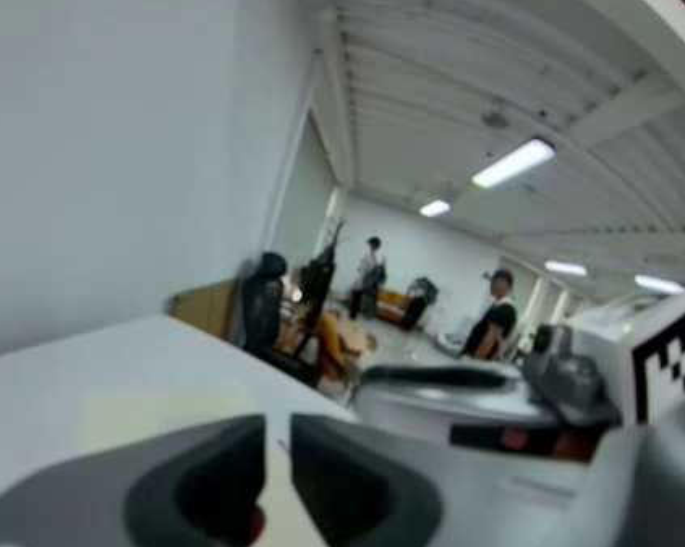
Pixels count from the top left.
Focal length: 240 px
How far is the spot at pixel (110, 175) from me, looking through this camera? Roughly is fine.

41 centimetres

What's the range from the camera to the spot at pixel (368, 183)? Roughly is fine.

516 centimetres

Q: distance between the spot at pixel (130, 240) and the spot at pixel (99, 421)? Roughly is fine.

55 centimetres

Give the depth of the spot at pixel (130, 240) relative to the camera. Roughly is fine.

53 centimetres

Need depth of the spot at pixel (386, 392) from the camera. Roughly is fine.

12 centimetres

What depth would a depth sensor at the camera report for the spot at pixel (99, 421)? Roughly is fine.

17 centimetres

How do the spot at pixel (153, 106) and the spot at pixel (264, 279) compare, which is closer to the camera?

the spot at pixel (153, 106)

Judging from the image, how far is the spot at pixel (368, 183) from the spot at pixel (264, 279)? Roughly is fine.

428 centimetres

